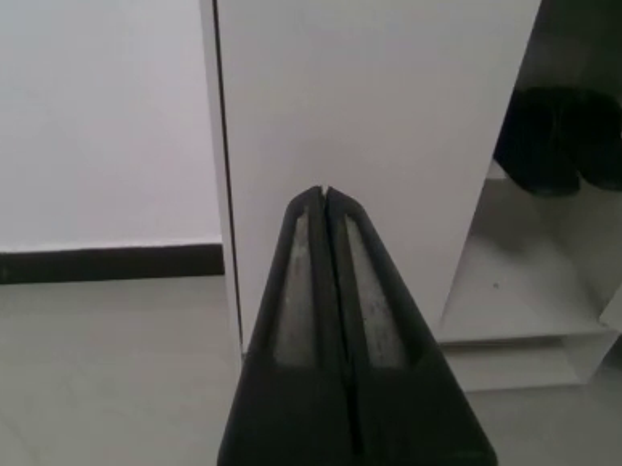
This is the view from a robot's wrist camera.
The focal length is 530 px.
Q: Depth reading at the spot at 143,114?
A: 734 mm.
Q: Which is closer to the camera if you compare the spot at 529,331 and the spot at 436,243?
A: It looks like the spot at 436,243 is nearer.
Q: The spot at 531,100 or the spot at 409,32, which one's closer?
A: The spot at 409,32 is closest.
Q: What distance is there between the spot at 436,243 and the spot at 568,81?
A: It's about 373 mm.
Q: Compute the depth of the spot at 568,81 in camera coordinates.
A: That's 764 mm.
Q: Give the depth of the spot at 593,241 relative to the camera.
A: Roughly 755 mm.
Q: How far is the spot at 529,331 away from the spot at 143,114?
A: About 608 mm.
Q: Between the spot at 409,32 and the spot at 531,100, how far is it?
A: roughly 347 mm
